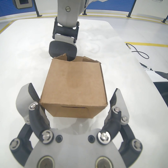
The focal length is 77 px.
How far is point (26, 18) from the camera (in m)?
2.190
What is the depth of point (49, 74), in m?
0.112
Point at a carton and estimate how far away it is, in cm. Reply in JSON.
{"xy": [74, 82], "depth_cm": 10.3}
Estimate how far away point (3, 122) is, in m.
0.143
